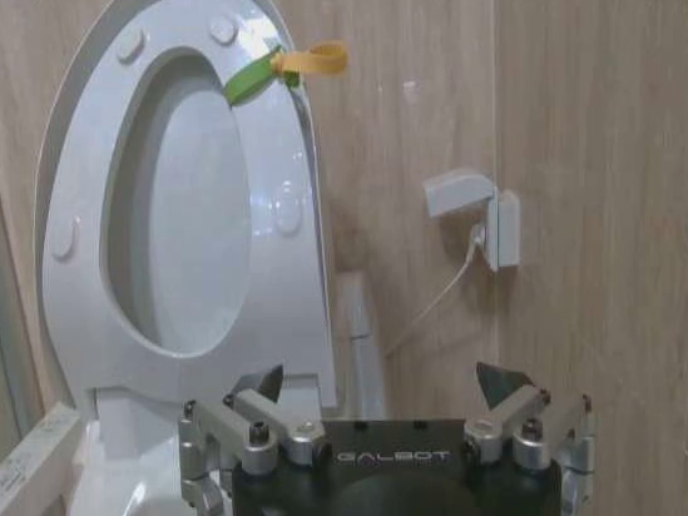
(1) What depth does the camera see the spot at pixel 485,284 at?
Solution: The camera is 0.827 m from the spot at pixel 485,284.
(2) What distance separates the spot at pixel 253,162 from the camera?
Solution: 0.510 m.
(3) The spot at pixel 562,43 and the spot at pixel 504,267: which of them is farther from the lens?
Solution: The spot at pixel 504,267 is the farther one.
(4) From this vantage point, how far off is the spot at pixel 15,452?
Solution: That's 0.578 m.
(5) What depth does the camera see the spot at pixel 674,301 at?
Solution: Depth: 0.292 m.
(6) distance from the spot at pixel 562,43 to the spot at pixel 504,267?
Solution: Approximately 0.353 m.
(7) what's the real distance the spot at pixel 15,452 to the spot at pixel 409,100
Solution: Just about 0.768 m.
